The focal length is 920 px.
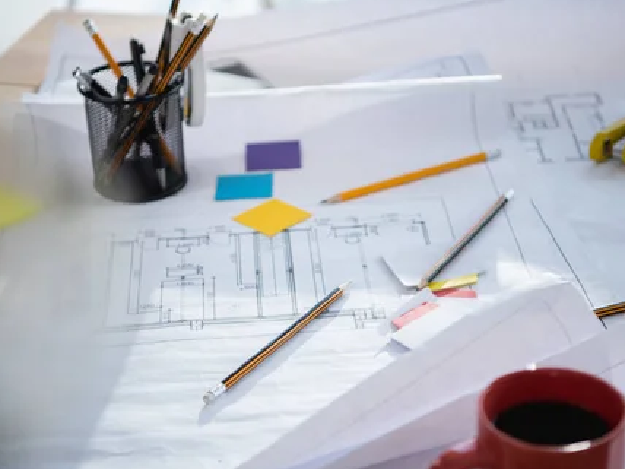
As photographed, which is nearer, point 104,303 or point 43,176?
point 104,303

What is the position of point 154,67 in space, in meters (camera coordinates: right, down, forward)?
(-0.13, -0.13, 0.74)

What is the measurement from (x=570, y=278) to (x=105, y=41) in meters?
0.53

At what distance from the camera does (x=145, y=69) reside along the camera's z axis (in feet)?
2.54

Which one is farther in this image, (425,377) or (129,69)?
(129,69)

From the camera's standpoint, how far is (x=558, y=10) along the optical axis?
927 mm

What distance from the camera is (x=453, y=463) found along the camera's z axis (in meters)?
0.38

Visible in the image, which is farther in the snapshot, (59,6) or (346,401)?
(59,6)

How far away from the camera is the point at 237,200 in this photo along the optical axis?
759 millimetres

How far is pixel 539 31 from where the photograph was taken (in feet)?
3.03

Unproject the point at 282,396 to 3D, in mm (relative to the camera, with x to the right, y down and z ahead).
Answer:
(-17, 94, 531)

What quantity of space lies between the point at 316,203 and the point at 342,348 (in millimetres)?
204

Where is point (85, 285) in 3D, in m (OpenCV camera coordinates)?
(-0.16, 0.04, 0.64)

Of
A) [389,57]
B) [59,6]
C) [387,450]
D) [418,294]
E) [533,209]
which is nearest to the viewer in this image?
[387,450]

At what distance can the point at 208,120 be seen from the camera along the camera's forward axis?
842 millimetres

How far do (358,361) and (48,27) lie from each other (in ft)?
2.16

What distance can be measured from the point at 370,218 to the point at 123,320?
221 millimetres

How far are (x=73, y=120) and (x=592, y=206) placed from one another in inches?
17.7

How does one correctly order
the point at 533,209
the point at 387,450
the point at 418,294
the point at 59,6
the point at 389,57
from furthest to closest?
1. the point at 59,6
2. the point at 389,57
3. the point at 533,209
4. the point at 418,294
5. the point at 387,450

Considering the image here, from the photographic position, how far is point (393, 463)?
0.47 m

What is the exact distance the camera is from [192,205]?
75 cm

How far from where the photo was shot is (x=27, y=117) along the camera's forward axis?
2.69 feet

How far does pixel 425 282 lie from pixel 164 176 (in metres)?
0.25
